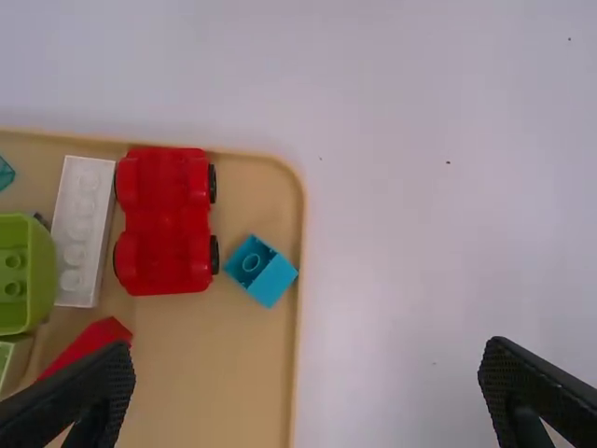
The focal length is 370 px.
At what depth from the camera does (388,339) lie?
272 mm

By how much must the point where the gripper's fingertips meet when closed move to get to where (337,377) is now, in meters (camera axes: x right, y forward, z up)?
(0.022, 0.168, -0.074)

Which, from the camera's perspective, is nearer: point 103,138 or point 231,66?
point 103,138

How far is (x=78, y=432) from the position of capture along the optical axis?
80 mm

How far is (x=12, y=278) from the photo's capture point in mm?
223

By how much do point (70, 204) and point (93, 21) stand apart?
143 millimetres

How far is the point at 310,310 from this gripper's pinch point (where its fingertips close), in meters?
0.174

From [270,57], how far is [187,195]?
134 mm

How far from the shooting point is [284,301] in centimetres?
26.2

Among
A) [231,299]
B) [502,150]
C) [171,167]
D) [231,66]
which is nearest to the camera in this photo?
[171,167]

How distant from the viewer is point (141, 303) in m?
0.248

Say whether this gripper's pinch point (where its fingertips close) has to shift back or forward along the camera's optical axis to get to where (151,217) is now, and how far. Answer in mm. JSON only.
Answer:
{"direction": "forward", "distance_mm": 138}

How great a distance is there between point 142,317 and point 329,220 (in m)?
0.149

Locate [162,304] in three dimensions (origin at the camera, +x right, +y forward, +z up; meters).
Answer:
(-0.099, 0.250, -0.053)

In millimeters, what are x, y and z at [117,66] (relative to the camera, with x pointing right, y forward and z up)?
(-141, 268, 119)

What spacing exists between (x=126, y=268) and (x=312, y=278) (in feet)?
0.408

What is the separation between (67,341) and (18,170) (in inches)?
4.77

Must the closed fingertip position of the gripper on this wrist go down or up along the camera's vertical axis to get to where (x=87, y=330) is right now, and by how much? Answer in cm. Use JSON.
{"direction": "down", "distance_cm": 2.7}

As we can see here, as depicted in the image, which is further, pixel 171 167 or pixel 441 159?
pixel 441 159

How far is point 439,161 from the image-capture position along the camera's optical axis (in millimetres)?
296

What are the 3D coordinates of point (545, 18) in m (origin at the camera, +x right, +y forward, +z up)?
(0.218, 0.330, 0.192)

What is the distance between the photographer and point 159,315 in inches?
9.80

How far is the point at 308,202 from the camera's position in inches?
10.77

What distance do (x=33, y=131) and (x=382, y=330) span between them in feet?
0.931

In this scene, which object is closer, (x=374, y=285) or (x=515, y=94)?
(x=374, y=285)

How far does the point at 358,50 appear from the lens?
298 mm

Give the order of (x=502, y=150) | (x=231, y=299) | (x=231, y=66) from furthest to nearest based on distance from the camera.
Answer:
(x=502, y=150)
(x=231, y=66)
(x=231, y=299)
